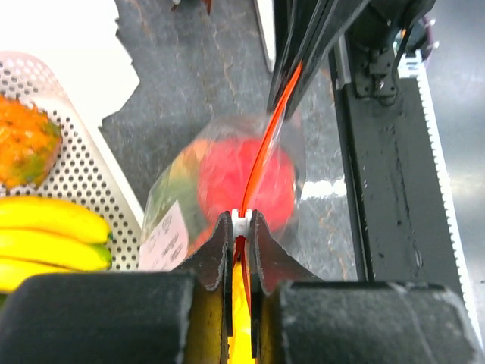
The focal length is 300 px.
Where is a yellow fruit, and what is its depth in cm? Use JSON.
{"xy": [41, 246], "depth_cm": 33.0}
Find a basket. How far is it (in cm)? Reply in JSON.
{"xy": [86, 177], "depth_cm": 38.6}
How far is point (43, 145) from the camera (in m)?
0.323
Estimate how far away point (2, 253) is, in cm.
32.5
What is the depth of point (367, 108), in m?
0.433
